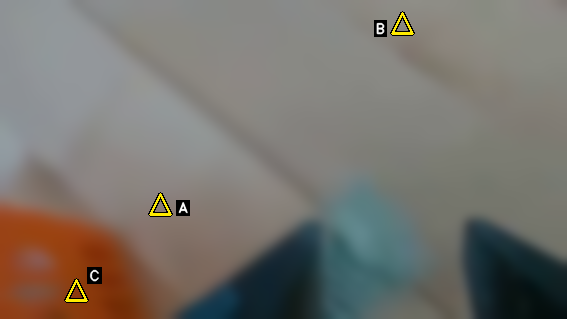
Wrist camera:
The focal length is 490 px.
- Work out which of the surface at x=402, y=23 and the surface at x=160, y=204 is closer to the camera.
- The surface at x=402, y=23.
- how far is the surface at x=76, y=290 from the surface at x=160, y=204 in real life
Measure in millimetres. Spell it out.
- Thirty-three millimetres.
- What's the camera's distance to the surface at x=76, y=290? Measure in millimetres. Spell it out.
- One hundred twenty millimetres.
